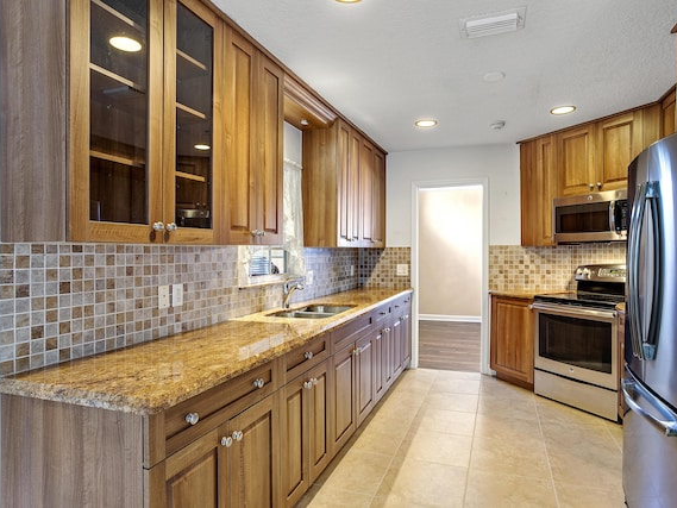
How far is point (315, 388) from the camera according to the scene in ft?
7.55

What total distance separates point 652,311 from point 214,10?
2.18 m

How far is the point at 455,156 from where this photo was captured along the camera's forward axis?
15.1 ft

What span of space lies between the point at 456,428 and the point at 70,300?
2.62 meters

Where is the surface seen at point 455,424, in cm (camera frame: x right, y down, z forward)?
(86, 125, 325)

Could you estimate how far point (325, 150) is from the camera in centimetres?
348

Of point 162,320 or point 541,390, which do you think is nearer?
point 162,320

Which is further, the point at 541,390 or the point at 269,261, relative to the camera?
the point at 541,390

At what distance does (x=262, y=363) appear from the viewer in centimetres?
172

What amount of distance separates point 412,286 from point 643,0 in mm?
3299

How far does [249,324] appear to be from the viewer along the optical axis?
7.98 feet

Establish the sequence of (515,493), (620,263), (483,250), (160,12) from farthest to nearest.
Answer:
(483,250), (620,263), (515,493), (160,12)

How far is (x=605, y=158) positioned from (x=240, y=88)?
3020 mm

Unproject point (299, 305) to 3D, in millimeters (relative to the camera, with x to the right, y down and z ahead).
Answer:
(-297, 389, 3366)

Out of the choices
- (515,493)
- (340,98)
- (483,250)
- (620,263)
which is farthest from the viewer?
(483,250)

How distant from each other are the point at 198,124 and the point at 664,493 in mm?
2319

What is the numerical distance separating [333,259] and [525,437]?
2.17 meters

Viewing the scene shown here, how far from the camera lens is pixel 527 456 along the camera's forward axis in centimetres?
274

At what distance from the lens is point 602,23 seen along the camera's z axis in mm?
2013

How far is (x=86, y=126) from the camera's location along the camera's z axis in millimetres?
1338

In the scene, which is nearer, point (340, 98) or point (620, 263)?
point (340, 98)

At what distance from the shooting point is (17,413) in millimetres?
1400

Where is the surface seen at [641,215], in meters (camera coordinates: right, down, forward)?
(1.27, -0.16, 1.83)
